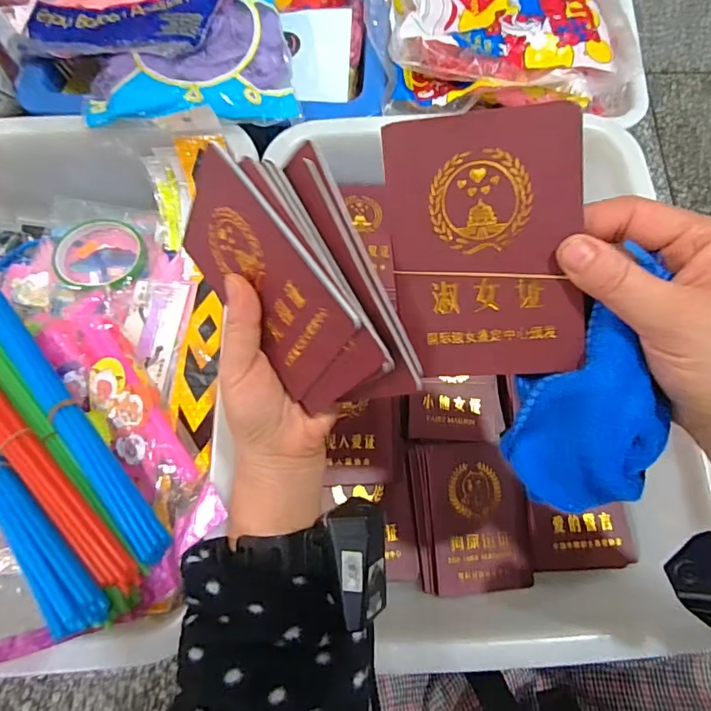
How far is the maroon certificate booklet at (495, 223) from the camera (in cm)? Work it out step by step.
Edges: (481, 108), (481, 375)
Physical span ≈ 12.3 cm
Apparent span = 375 - 108 = 267 px
Focal length ≈ 500 px
Distance = focal length · physical span / apparent span = 500 · 12.3 / 267 = 23.0 cm
